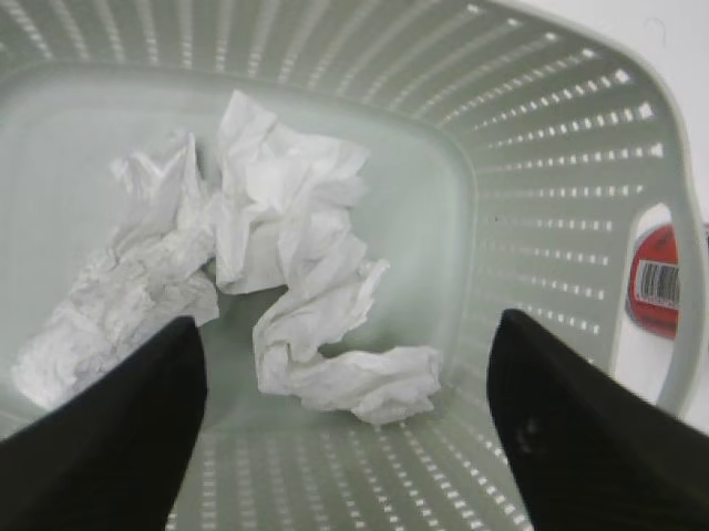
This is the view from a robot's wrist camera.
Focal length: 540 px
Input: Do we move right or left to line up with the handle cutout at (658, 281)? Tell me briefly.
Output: Going by the photo, right.
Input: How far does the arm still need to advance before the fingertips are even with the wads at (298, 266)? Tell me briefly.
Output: Roughly 2.9 inches.
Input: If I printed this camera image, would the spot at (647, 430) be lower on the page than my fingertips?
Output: Yes.
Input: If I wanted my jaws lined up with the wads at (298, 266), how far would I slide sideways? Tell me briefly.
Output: Roughly 0.7 inches left.
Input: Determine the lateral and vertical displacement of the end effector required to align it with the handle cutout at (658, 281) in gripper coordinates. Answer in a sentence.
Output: The gripper should go 5.1 inches right and 1.4 inches down.
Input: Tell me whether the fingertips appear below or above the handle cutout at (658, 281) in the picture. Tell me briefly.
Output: The fingertips appear below the handle cutout at (658, 281) in the picture.
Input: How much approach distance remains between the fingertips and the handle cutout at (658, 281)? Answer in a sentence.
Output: I'd say 3.9 inches.
